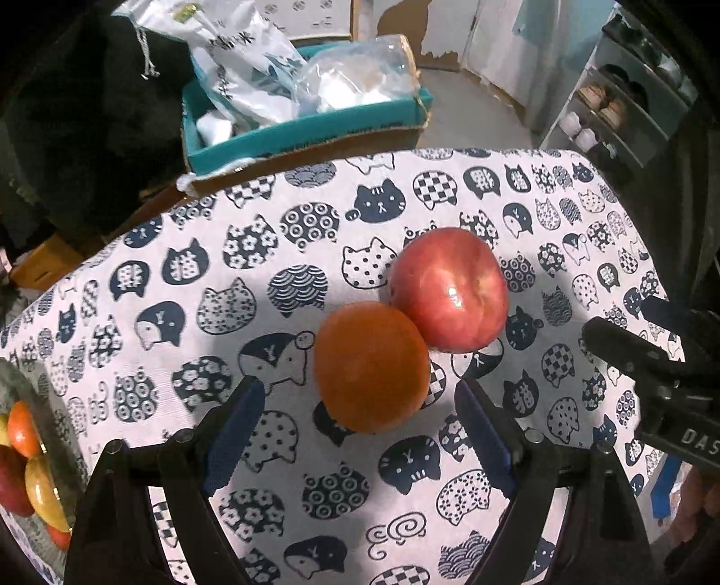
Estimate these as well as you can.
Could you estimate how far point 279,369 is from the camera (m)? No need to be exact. Around 0.16 metres
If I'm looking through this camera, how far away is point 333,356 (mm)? Around 117 millimetres
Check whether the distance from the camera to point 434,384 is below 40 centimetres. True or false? True
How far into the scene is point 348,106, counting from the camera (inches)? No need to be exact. Around 12 inches
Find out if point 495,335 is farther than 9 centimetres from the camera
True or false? True
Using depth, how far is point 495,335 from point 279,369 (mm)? Around 127 millimetres
